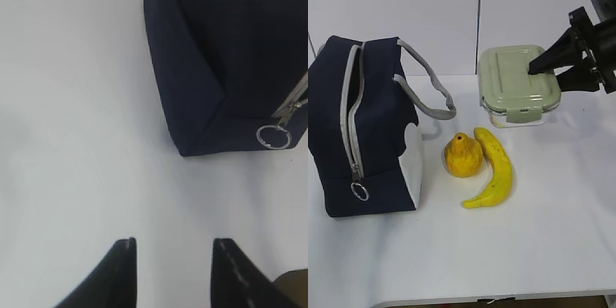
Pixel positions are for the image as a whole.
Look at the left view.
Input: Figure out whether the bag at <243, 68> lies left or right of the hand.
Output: Right
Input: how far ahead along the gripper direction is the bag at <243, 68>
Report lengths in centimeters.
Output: Approximately 17.7 cm
